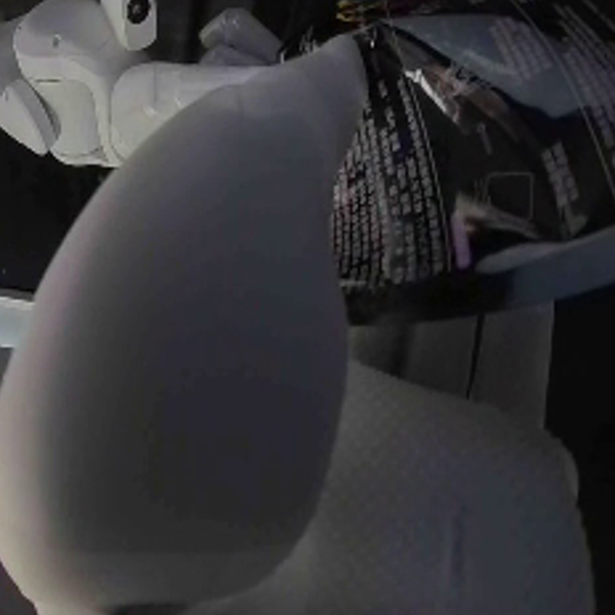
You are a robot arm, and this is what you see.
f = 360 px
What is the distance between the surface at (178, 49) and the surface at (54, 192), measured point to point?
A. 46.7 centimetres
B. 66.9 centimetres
B
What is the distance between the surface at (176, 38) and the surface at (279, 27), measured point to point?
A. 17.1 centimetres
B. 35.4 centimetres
B
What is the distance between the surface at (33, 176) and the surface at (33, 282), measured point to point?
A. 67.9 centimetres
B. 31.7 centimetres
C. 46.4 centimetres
C
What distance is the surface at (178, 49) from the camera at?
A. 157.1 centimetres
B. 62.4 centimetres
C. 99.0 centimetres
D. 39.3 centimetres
C
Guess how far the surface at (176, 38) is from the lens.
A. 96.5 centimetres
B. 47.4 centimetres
A
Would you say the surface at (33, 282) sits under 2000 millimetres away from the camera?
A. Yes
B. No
A
